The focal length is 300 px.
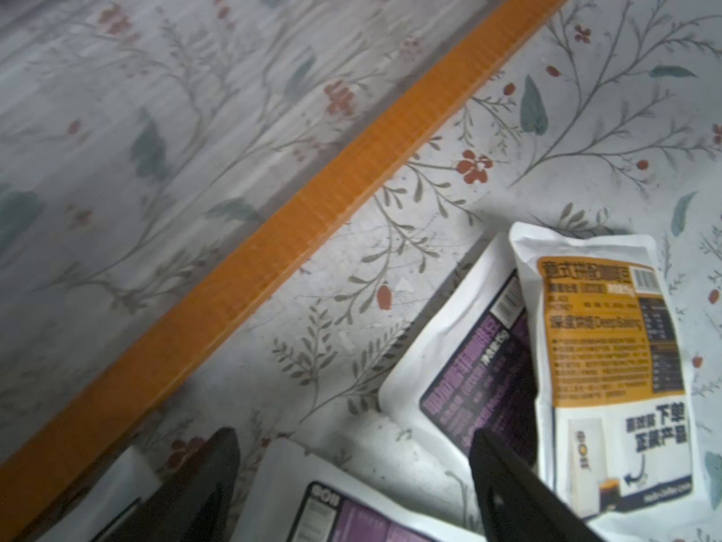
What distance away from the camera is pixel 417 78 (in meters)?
0.158

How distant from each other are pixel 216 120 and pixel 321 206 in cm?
6.9

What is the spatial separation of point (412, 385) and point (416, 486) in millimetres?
41

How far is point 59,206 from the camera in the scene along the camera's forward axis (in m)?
0.122

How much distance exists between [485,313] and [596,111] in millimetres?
132

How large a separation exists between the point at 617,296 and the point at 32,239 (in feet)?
0.806

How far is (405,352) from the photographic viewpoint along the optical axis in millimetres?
142

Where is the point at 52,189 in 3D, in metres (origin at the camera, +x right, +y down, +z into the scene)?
(-0.129, -0.032, 0.123)

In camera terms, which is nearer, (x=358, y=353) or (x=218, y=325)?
(x=218, y=325)

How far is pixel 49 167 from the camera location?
123 mm

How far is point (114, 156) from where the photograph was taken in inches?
5.05

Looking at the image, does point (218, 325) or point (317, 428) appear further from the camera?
point (317, 428)

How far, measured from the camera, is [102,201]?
12.5 centimetres

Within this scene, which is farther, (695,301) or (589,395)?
(695,301)

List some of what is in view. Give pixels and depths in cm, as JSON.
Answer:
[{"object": "purple bag", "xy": [341, 511], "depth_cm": 11.8}]

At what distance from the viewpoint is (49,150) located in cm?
12.4

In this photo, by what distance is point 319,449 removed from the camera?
13.0cm

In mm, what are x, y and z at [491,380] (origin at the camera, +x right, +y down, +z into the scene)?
(59, 47, 140)
